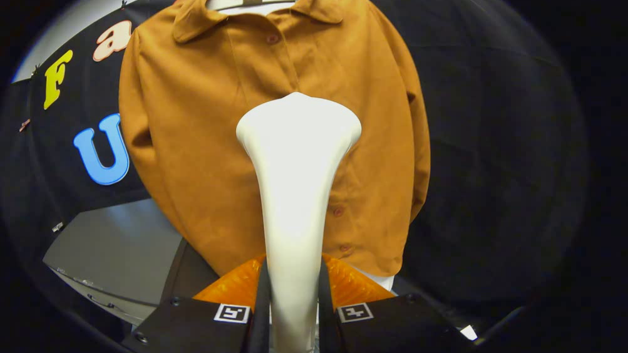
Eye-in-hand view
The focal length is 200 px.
[request] Find the depth of the brown button-up jacket at [190, 124].
[reply] 20.6 centimetres
[request] Using depth, how far is pixel [414, 158] from the brown button-up jacket at [190, 124]?
[reply] 31.2 centimetres
[request] For this photo, is pixel [220, 266] or pixel [355, 265] closer to the camera?
[reply] pixel [220, 266]
